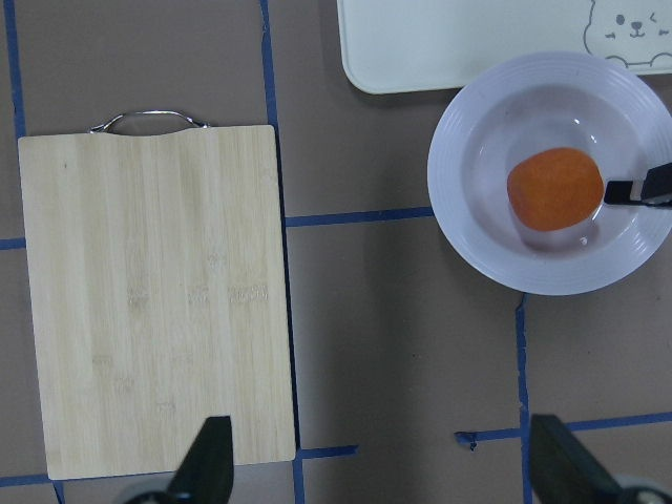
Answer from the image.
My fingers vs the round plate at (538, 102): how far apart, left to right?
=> My estimate is 7 inches to the right.
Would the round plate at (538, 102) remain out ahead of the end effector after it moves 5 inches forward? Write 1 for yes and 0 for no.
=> 1
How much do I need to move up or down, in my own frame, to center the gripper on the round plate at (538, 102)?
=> 7 inches up relative to the gripper axis.
